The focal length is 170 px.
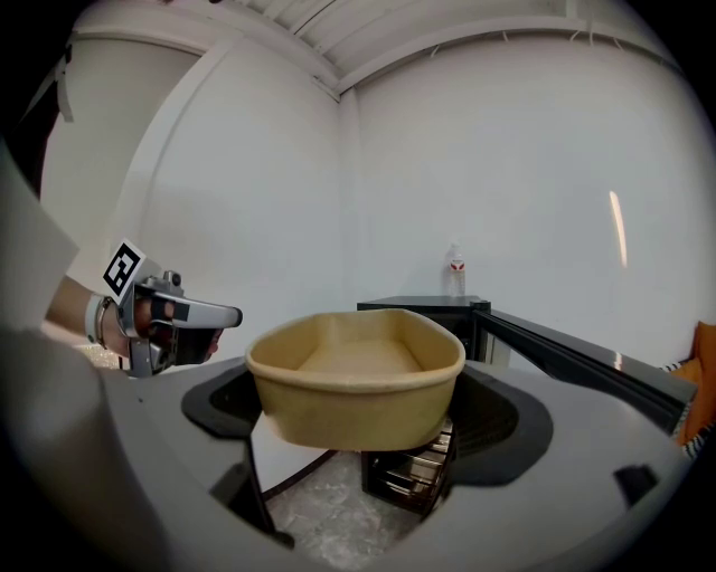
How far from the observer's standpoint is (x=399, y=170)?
31.67 inches

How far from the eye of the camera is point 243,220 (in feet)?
1.788

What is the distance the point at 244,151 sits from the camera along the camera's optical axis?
51.6cm

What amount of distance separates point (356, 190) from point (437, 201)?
48.4cm

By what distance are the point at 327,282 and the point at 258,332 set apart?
426 mm

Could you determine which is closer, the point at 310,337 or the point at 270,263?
the point at 310,337

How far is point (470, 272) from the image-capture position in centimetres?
64.3

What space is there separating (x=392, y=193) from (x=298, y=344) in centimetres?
91.0

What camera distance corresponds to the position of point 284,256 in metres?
0.694

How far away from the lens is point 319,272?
853 millimetres

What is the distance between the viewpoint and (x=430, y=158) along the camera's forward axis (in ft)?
2.324

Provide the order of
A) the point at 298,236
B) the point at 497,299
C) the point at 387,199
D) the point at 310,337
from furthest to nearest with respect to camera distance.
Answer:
the point at 387,199 > the point at 298,236 > the point at 497,299 > the point at 310,337

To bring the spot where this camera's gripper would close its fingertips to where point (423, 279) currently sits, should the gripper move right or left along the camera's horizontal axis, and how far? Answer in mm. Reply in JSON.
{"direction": "right", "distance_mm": 312}

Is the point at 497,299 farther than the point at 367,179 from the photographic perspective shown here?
No

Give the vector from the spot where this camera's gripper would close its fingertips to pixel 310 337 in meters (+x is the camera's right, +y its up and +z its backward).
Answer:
(-0.039, -0.001, -0.048)

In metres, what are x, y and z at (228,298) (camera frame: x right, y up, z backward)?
(-0.450, -0.059, -0.500)

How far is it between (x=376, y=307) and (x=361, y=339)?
310 millimetres

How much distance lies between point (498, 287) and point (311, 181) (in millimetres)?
1031

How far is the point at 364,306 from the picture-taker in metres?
0.535

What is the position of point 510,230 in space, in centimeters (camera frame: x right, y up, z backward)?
(61.8, 20.9, -53.4)

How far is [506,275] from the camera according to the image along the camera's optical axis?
555mm

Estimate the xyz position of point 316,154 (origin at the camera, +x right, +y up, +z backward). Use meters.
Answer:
(-0.251, 0.751, -0.841)

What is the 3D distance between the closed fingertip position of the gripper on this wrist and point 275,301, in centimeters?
63.9

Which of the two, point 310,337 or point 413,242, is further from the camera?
point 413,242

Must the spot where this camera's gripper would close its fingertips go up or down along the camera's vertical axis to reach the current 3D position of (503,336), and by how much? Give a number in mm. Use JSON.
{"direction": "down", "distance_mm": 35}

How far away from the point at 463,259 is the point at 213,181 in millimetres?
1030

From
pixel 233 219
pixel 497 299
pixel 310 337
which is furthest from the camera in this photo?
pixel 497 299
